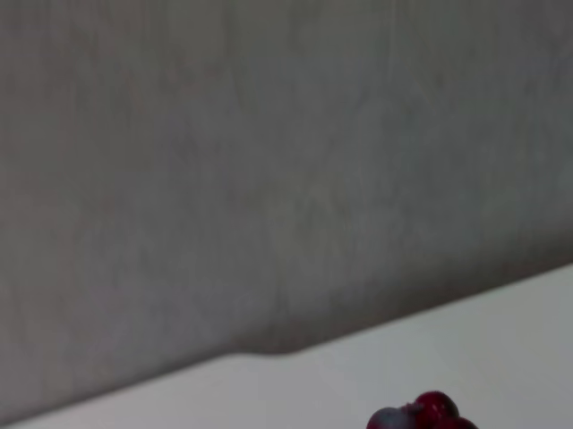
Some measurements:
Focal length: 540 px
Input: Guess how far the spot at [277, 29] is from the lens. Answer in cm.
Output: 37.7 cm
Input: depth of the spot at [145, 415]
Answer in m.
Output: 0.432 m
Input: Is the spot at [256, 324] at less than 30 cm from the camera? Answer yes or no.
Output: no
